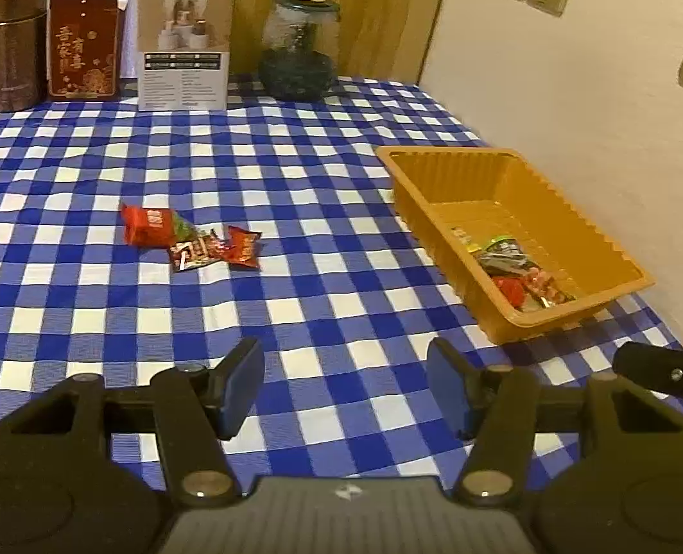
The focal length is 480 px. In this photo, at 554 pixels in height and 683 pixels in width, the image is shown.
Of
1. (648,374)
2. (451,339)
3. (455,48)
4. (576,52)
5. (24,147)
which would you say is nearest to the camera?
(648,374)

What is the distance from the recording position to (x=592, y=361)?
415mm

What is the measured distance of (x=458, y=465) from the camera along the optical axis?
31.8 centimetres

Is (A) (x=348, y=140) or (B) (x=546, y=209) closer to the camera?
(B) (x=546, y=209)

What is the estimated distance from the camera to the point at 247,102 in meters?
0.698

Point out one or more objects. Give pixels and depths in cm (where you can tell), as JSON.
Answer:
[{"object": "white box", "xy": [185, 43], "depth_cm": 58.0}, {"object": "orange tray", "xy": [572, 216], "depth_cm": 50.9}, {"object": "glass jar", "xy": [300, 49]}, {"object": "red tin", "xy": [83, 46], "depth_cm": 55.8}, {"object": "brown canister", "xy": [11, 43], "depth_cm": 49.8}]

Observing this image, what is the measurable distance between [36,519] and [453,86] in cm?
88.7

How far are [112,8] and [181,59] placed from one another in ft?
0.430

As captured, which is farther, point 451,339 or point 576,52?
point 576,52

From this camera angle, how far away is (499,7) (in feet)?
2.178

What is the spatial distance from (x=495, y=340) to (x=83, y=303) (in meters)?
0.356

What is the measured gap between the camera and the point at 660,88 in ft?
1.436

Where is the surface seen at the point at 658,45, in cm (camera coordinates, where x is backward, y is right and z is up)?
(-42.4, 37.5, 26.2)

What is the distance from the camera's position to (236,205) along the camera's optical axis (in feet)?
1.654

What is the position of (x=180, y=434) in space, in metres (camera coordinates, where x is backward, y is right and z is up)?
(-0.076, -0.027, -0.027)

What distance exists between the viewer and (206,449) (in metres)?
0.072

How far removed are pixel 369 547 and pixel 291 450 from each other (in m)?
0.271

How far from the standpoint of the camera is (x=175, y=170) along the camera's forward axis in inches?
20.97
